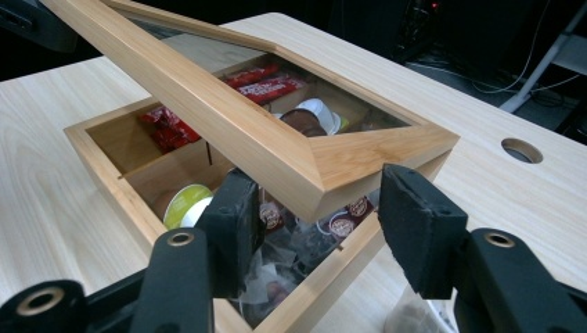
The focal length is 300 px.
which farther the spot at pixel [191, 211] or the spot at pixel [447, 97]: spot at pixel [447, 97]
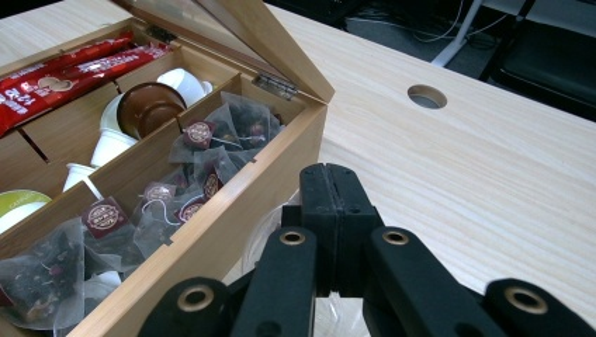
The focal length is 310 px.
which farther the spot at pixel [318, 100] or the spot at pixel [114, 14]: spot at pixel [114, 14]
